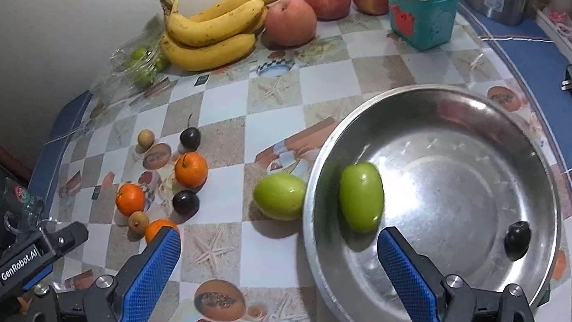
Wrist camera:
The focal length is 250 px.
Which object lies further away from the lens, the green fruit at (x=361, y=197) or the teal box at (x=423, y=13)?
teal box

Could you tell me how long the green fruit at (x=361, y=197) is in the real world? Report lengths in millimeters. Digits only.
56

